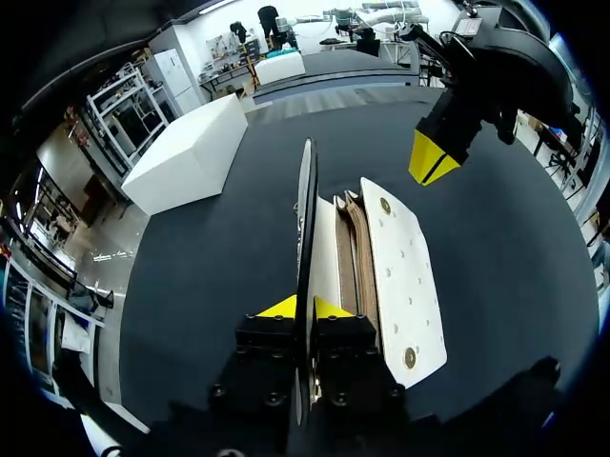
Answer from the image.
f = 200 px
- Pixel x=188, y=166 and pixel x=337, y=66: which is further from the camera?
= pixel x=337, y=66
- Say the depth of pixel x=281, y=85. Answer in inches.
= 39.0
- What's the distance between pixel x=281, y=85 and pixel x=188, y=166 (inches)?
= 37.0
